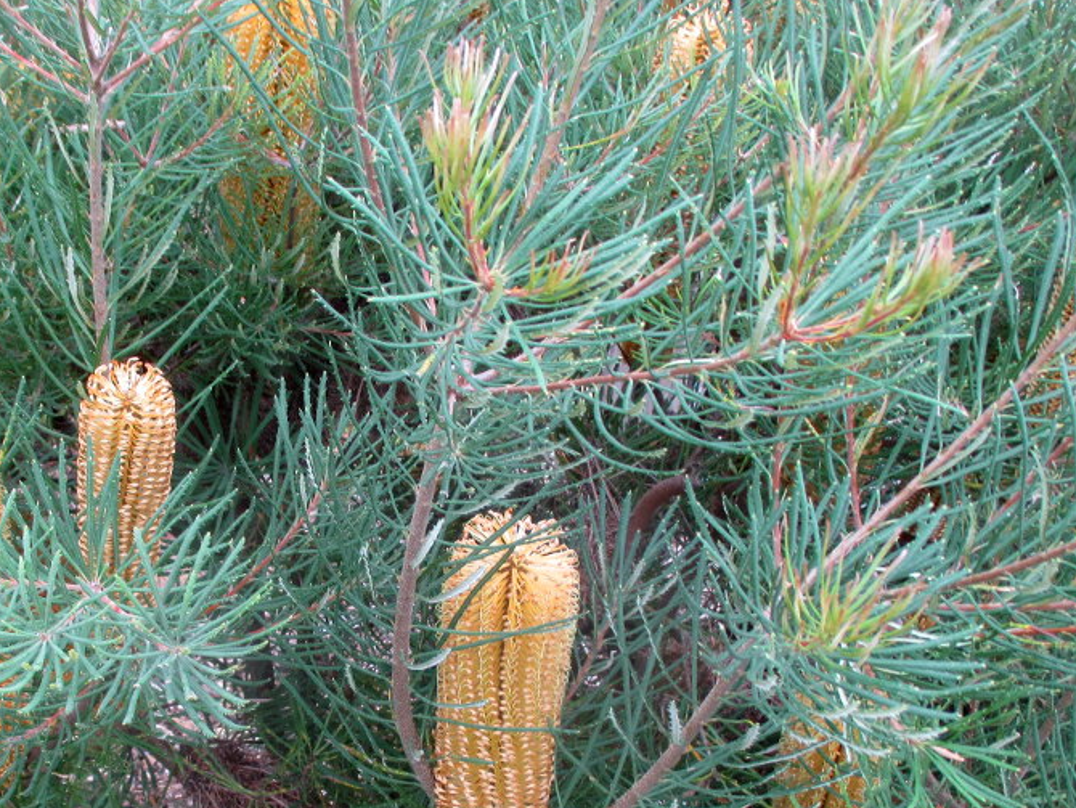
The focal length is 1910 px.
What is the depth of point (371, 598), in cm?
91.0
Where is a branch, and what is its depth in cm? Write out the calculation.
Location: (410, 620)
Opposite edges: (424, 791), (432, 447)
Size in the image = √((432 - 424)² + (791 - 447)²) = 344 px
True size ≈ 13.4 cm
Depth = focal length · true size / size in the image = 1910 · 13.4 / 344 = 74.4 cm
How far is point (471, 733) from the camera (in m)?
0.79
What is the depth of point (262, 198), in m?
0.94
